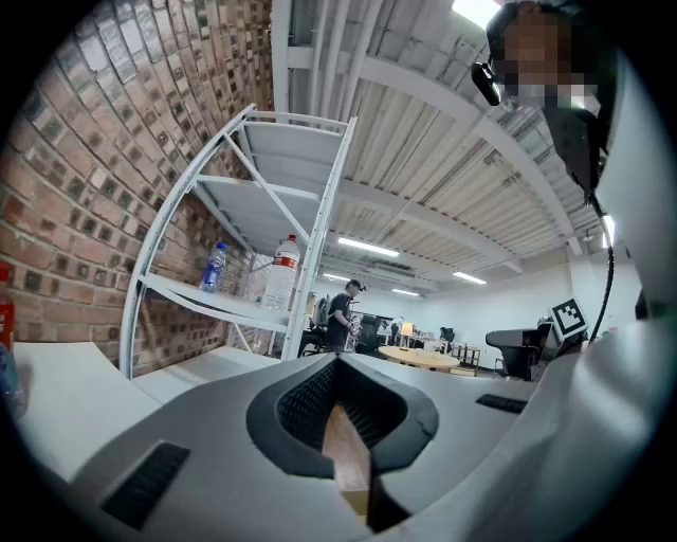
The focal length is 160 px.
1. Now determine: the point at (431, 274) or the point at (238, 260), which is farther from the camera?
The point at (431, 274).
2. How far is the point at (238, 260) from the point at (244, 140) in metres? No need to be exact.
0.9 m.
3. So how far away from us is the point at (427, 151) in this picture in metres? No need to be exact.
1.5 m.
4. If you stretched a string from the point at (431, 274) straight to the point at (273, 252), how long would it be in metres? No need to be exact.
5.1 m.
